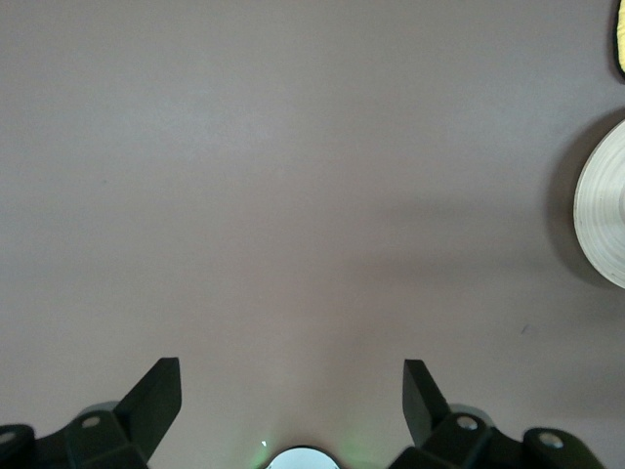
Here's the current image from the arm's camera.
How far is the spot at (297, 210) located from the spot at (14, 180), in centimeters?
Looks like 47.5 centimeters.
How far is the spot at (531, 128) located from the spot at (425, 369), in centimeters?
Looks like 57.4 centimeters.
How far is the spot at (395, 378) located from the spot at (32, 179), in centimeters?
Looks like 70.7 centimeters.
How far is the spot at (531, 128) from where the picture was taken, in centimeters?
Roughly 58.2 centimeters.
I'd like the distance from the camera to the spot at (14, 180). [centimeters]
Roughly 62.4 centimeters.
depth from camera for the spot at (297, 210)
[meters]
0.619 meters or so.
